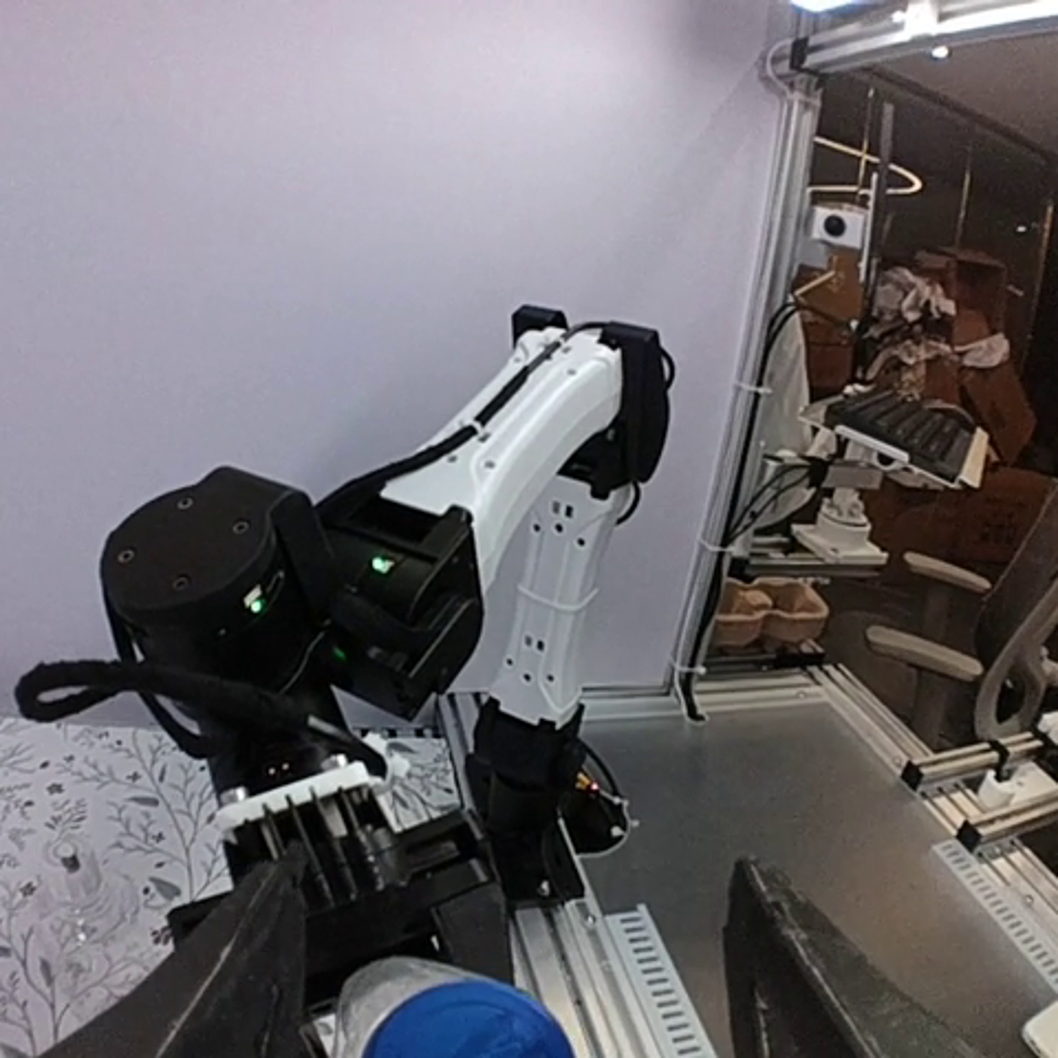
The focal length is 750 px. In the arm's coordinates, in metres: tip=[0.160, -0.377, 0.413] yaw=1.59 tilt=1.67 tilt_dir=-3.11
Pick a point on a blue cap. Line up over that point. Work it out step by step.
Blue cap: pixel (455, 1019)
Where the gripper would land: below the image
Error right in the image ≈ -0.006 m
Error up in the image ≈ -0.012 m, after correcting for the viewing angle (in raw pixels, the point is above the landing spot)
Image right, in the arm's axes = (cos(yaw), sin(yaw)) = (cos(1.59), sin(1.59)) = (-0.019, 1.000)
Image up, in the arm's axes = (-sin(yaw), cos(yaw)) = (-1.000, -0.019)
Move = error right × image right + error up × image up = -0.006 × (-0.019, 1.000) + (-0.012) × (-1.000, -0.019) = (0.012, -0.006) m
New position = tip + move = (0.160, -0.377) + (0.012, -0.006) = (0.172, -0.383) m
Length of the move = √(0.012² + (-0.006)²) = 0.013 m
Lined up already (within 0.02 m)? 0.013 < 0.02, so yes
